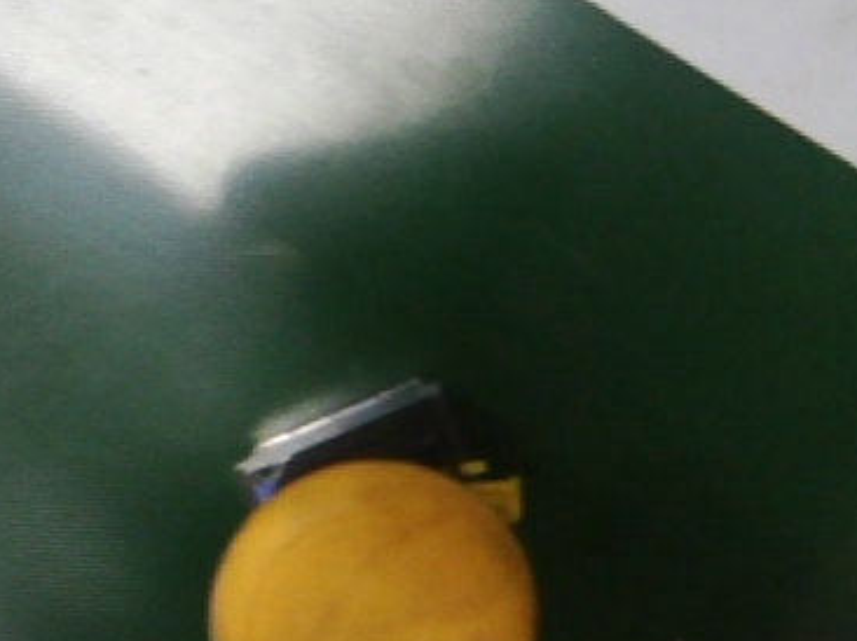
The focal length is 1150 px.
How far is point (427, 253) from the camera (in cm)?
19.8
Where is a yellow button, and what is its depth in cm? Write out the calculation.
Location: (373, 614)
Edges: (211, 617), (535, 617)
Size in pixels = 535 - 211 = 324 px
Actual size ~ 4.4 cm
Distance from the camera = focal length * actual size / size in pixels = 1150 * 4.4 / 324 = 15.6 cm
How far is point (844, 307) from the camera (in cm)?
20.0
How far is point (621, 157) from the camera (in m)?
0.20
